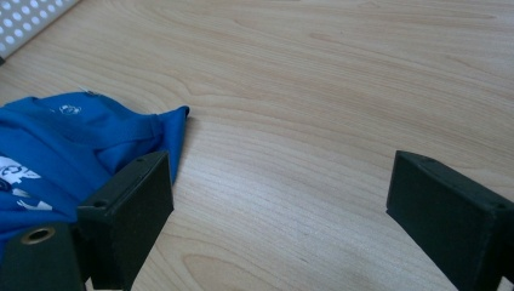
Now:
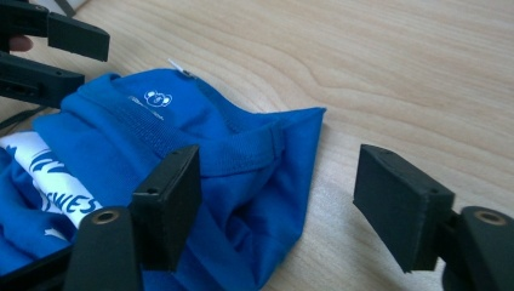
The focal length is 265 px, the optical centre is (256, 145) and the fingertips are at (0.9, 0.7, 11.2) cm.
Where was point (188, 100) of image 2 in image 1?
[93, 109]
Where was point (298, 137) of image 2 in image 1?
[170, 125]
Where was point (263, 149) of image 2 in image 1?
[141, 129]
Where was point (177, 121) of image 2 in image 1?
[84, 120]
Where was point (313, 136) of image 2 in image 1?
[178, 123]
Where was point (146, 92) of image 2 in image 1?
[60, 106]
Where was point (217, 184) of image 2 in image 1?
[108, 153]
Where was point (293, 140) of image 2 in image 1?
[167, 127]
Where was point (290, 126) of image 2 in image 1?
[165, 119]
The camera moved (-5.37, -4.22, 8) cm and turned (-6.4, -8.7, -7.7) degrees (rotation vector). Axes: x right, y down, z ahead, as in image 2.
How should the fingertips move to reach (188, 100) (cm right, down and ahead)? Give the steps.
Same point in image 1: (93, 109)
Lens distortion: small
With the camera's turn undone = (93, 109) rotated by (6.4, 8.7, 7.7) degrees = (148, 64)
Parallax in x = 148 − 188 = -40 px
Pixels from centre = 148 − 256 = -108 px
Depth = (focal length × move right − pixels from centre × move ahead) ÷ parallax = (265 × (-5.37) − (-108) × 8) ÷ (-40) = (-1423.05 − (-864)) ÷ (-40) = -559.05 ÷ (-40) = 14.0 cm
Right of the camera = (x − centre x) × depth ÷ focal length = (188 − 256) × 14.0 ÷ 265 = -3.6 cm
Down from the camera = (y − centre y) × depth ÷ focal length = (100 − 145) × 14.0 ÷ 265 = -2.4 cm
From the fingertips = (right, down, depth) − fingertips = (-3.6, -2.4, 14.0) − (0.9, 0.7, 11.2) = (-4.5, -3.1, 2.8) cm
Would closing now pinch that exact spot? no
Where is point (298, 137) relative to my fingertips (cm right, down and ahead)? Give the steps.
Same point in image 1: (170, 125)
Lens distortion: small
With the camera's turn undone = (170, 125) rotated by (6.4, 8.7, 7.7) degrees = (217, 88)
Parallax in x = 217 − 298 = -81 px
Pixels from centre = 217 − 256 = -39 px
Depth = (focal length × move right − pixels from centre × move ahead) ÷ parallax = (265 × (-5.37) − (-39) × 8) ÷ (-81) = (-1423.05 − (-312)) ÷ (-81) = -1111.05 ÷ (-81) = 13.7 cm
Right of the camera = (x − centre x) × depth ÷ focal length = (298 − 256) × 13.7 ÷ 265 = 2.2 cm
Down from the camera = (y − centre y) × depth ÷ focal length = (137 − 145) × 13.7 ÷ 265 = -0.4 cm
From the fingertips = (right, down, depth) − fingertips = (2.2, -0.4, 13.7) − (0.9, 0.7, 11.2) = (1.3, -1.1, 2.5) cm
Would closing now pinch that exact spot? no
